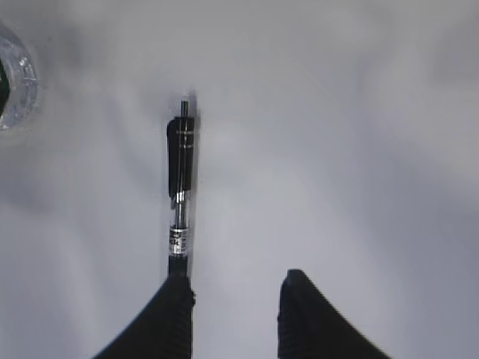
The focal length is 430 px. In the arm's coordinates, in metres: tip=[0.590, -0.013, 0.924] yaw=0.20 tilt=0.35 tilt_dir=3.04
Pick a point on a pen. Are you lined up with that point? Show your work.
Pen: at (182, 126)
Going straight down, the gripper lands at: (305, 166)
Offset right in the image ≈ -0.068 m
Offset up in the image ≈ 0.020 m
Image right, in the arm's axes = (cos(yaw), sin(yaw)) = (cos(0.20), sin(0.20)) = (0.980, 0.199)
Image up, in the arm's axes = (-sin(yaw), cos(yaw)) = (-0.199, 0.980)
Move = offset right · image right + offset up · image up = -0.068 · (0.980, 0.199) + 0.020 · (-0.199, 0.980) = (-0.071, 0.006) m
New position = tip + move = (0.590, -0.013) + (-0.071, 0.006) = (0.519, -0.007) m
Distance to move = √((-0.071)² + 0.006²) = 0.071 m
Lined up (within 0.02 m)? 0.071 ≥ 0.02, so no
